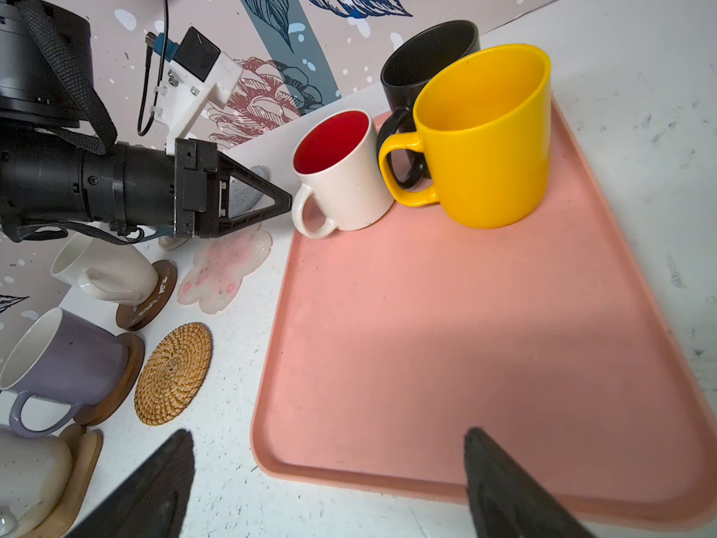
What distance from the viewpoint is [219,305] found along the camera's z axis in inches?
14.31

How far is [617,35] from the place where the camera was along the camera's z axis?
32.6cm

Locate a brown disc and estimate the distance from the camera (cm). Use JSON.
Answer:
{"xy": [154, 295], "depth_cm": 41.7}

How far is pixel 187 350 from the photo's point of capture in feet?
1.113

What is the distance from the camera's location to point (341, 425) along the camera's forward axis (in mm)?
231

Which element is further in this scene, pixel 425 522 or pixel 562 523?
pixel 425 522

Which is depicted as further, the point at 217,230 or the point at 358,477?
the point at 217,230

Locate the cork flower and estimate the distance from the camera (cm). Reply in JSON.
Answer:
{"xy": [78, 472], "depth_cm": 30.8}

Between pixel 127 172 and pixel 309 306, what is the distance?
180 millimetres

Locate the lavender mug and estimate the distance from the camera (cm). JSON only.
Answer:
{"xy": [78, 363], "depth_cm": 31.1}

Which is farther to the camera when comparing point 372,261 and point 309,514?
point 372,261

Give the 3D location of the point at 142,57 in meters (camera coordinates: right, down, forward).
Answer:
(-0.395, -0.361, 0.528)

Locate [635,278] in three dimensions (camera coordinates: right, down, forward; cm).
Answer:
(16.2, 0.5, 20.1)

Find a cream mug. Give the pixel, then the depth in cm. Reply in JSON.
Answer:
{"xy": [107, 273], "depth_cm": 35.9}

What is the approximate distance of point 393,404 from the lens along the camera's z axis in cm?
22.4

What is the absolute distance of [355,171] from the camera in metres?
0.287

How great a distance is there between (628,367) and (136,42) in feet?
2.494

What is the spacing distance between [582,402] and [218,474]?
0.867 ft

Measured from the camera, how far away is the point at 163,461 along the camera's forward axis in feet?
0.244

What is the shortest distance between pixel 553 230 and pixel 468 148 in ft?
0.316

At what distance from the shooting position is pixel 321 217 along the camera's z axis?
360 mm
